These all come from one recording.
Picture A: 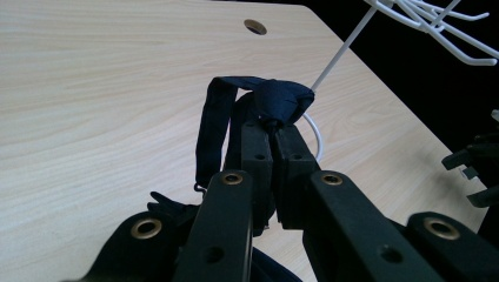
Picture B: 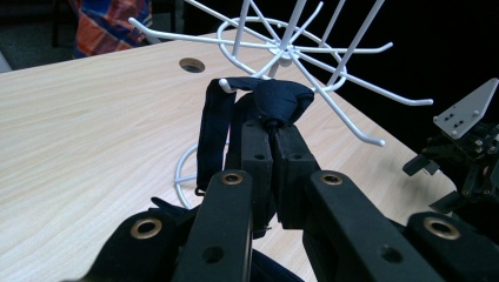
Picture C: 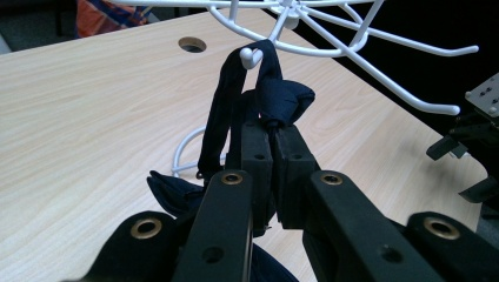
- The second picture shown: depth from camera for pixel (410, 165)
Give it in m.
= 0.429
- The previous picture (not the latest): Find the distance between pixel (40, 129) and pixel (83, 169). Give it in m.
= 0.082
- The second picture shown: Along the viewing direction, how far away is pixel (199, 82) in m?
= 0.466
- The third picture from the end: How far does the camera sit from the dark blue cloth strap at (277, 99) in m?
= 0.117
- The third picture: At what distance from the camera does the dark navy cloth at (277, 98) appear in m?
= 0.117
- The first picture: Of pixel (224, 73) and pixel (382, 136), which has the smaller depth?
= pixel (224, 73)
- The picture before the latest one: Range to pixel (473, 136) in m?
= 0.331
